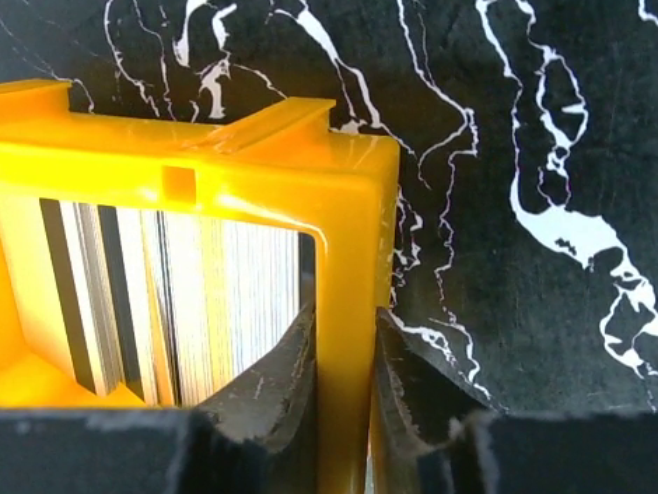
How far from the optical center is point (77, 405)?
0.643 ft

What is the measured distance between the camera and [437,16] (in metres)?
0.15

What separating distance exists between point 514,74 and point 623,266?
0.06 m

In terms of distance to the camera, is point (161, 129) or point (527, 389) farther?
point (527, 389)

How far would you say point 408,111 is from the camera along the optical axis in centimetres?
15.8

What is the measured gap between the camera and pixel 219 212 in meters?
0.10

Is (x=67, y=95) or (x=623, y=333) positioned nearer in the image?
(x=623, y=333)

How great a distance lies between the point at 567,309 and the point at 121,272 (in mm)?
137

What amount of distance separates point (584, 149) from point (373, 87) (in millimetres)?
61

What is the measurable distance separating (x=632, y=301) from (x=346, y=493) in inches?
3.90

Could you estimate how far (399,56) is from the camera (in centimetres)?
15.4

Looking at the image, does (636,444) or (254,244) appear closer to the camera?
(636,444)

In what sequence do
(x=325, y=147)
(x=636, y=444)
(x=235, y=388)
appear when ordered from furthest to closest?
(x=325, y=147), (x=235, y=388), (x=636, y=444)

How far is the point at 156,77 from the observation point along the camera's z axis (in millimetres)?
185

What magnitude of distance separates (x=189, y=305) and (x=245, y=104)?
0.07m

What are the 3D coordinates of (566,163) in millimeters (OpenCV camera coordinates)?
(65, -23, 147)

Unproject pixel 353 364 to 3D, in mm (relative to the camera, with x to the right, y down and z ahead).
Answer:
(5, 22, 100)

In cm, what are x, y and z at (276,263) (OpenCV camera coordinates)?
(-1.4, 0.5, 15.2)

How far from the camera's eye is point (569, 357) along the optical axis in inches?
6.56

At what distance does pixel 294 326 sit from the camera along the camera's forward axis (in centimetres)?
12.2

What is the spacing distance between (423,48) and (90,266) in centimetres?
12.1

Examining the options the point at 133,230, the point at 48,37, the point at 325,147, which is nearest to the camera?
the point at 325,147

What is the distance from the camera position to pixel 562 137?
5.71 inches
